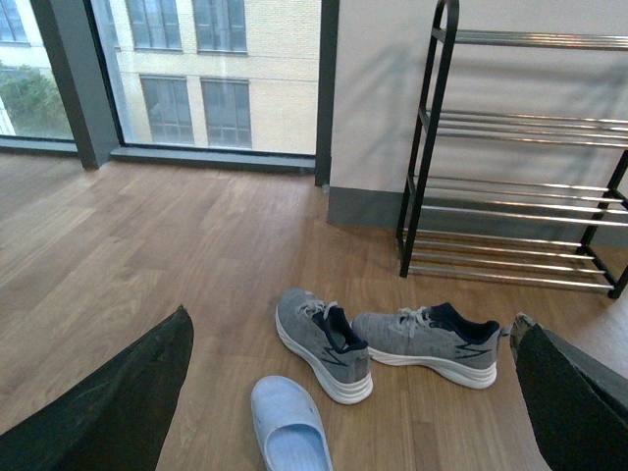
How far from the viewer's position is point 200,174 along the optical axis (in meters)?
1.431

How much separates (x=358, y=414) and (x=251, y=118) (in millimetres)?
1245

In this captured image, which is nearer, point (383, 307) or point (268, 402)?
point (268, 402)

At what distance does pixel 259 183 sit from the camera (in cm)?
137.0

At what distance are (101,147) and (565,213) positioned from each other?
1.539 meters

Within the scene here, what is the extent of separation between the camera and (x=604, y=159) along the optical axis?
92.2cm

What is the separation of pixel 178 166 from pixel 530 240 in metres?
1.220

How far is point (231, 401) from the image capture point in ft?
2.108

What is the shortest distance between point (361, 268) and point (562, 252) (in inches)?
21.31

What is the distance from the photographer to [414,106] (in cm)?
93.4

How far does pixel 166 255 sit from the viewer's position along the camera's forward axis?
98.8 cm

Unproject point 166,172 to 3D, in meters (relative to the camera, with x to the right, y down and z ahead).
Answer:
(-0.543, -0.254, 1.439)

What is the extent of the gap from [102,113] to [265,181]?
664mm

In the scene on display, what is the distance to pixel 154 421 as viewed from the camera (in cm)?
8.1

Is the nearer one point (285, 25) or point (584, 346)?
point (584, 346)

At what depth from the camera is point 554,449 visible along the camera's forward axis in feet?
0.268

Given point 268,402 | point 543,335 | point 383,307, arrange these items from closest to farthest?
point 543,335 < point 268,402 < point 383,307

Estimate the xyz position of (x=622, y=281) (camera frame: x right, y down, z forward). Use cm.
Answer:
(68.5, 8.9, 86.0)

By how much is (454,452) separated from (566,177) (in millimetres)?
721

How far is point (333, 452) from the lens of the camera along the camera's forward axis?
0.573m

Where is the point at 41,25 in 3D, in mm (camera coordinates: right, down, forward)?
(-847, -673, 1210)

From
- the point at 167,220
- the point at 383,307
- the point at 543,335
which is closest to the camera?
the point at 543,335

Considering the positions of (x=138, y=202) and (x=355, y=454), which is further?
(x=138, y=202)
